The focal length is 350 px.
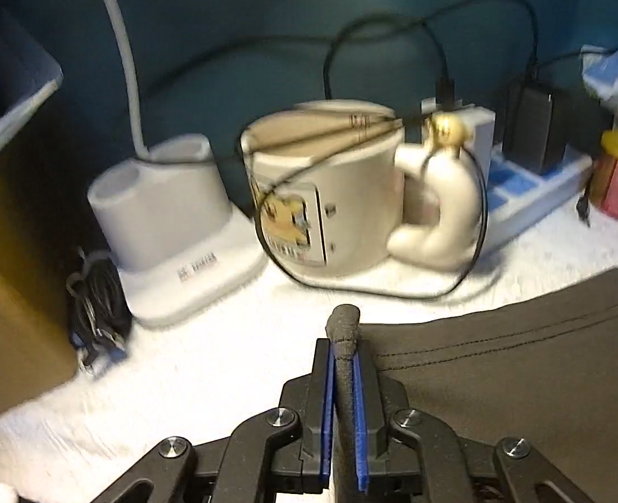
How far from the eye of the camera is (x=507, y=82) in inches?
7.64

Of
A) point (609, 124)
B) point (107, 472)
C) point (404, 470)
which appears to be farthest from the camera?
point (609, 124)

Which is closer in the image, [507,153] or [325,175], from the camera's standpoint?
[325,175]

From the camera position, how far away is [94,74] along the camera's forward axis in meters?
0.164

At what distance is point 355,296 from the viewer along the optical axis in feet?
0.640

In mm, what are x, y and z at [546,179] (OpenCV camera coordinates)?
(179, -57, 213)

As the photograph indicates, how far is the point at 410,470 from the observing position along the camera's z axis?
0.060 metres

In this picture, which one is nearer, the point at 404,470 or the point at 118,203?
the point at 404,470

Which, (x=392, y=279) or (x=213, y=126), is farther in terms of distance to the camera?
(x=213, y=126)

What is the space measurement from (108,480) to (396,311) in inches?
7.11

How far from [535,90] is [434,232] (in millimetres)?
136

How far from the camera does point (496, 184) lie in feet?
0.701

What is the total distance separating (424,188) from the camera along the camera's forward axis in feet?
0.601

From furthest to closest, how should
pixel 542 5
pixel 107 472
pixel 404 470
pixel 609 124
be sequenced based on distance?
pixel 609 124
pixel 542 5
pixel 107 472
pixel 404 470

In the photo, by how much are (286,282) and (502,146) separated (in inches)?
7.84

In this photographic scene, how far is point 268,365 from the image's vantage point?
0.549ft

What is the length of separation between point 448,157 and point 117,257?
21.5cm

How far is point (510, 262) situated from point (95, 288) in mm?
269

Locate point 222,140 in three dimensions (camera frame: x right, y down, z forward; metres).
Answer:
(-0.063, -0.079, 0.234)

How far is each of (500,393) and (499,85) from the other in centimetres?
20.1

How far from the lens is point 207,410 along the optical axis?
0.151 metres

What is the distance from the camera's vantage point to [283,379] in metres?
0.160

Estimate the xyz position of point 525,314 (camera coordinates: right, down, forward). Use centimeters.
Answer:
(10.0, 2.9, 13.5)
